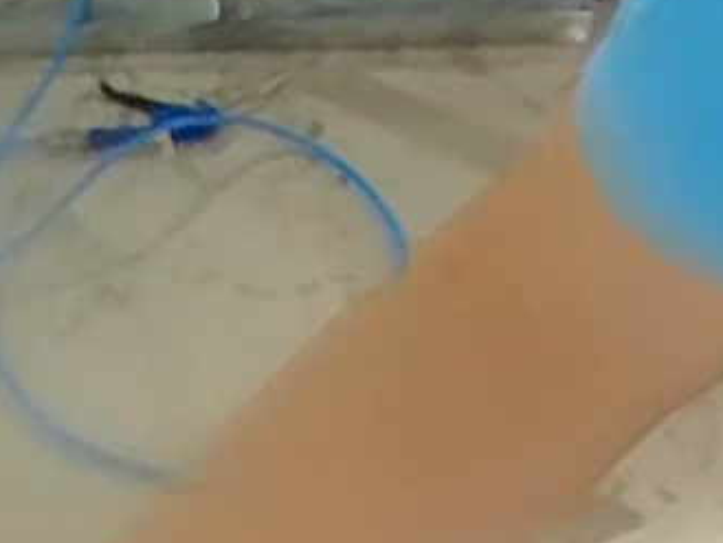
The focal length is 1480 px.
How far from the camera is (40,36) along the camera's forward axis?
158.9 centimetres

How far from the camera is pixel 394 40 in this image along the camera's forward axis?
5.276 feet

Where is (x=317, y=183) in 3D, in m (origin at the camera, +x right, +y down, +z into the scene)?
(-0.047, -0.092, 1.548)

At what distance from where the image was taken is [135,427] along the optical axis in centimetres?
142.3

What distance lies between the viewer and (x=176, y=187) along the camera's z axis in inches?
60.12

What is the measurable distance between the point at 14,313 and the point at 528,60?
61.3cm

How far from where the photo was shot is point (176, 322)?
1.482 metres

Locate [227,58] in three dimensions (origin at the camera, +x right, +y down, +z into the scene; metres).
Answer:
(-0.143, -0.225, 1.566)

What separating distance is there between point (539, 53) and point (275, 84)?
0.286m

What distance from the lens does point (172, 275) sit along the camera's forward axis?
1.505 m

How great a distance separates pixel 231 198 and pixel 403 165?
18.4 centimetres

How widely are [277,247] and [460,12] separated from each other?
340mm

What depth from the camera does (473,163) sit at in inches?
63.13

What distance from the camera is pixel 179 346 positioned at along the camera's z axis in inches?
57.95

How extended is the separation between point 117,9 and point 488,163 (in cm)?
43.2

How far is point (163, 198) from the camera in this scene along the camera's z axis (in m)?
1.532

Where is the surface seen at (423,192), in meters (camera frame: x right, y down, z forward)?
(0.063, -0.083, 1.566)
